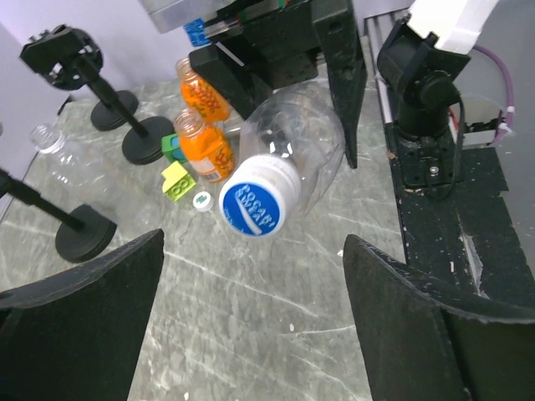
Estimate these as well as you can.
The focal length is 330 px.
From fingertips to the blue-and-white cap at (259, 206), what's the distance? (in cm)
Approximately 2.5 cm.
